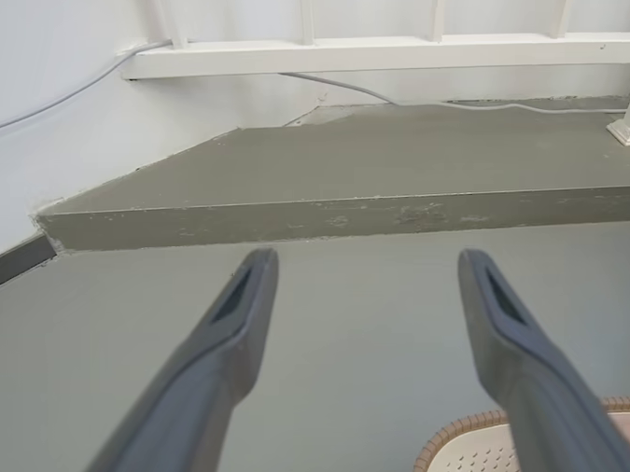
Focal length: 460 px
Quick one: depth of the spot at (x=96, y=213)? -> 27.7 in
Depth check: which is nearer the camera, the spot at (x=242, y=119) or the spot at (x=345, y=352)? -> the spot at (x=345, y=352)
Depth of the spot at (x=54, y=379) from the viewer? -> 22.8 in
